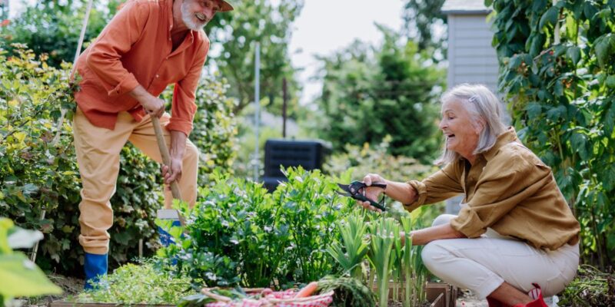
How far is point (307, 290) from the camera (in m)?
2.398
